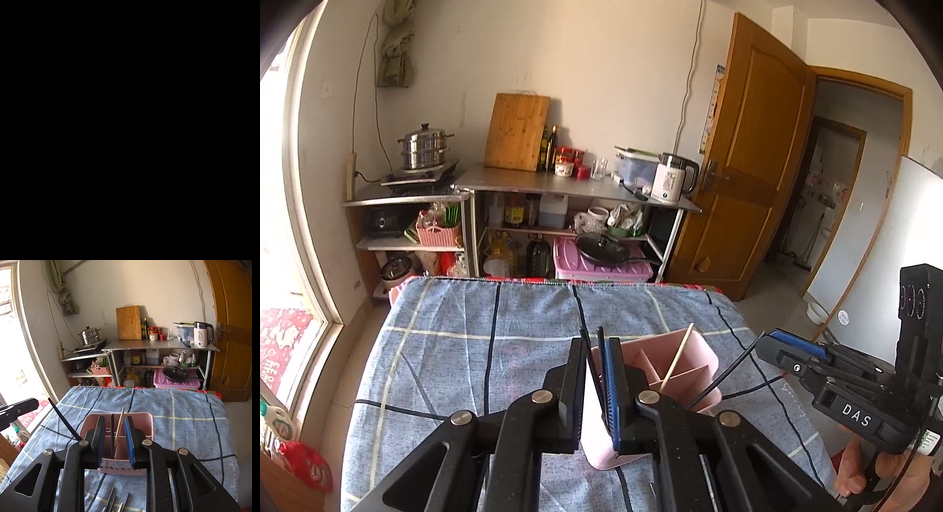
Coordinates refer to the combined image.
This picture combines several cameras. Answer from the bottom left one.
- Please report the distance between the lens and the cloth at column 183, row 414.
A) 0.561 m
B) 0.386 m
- B)
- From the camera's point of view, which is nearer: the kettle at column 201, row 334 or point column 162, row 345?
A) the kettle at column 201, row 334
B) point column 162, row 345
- A)
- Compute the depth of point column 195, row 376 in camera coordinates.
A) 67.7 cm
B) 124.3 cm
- B)
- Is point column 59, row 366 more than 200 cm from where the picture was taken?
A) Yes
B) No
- B)
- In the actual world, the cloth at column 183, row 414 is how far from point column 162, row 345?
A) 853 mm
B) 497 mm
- A)
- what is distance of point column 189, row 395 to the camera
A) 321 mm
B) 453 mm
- B)
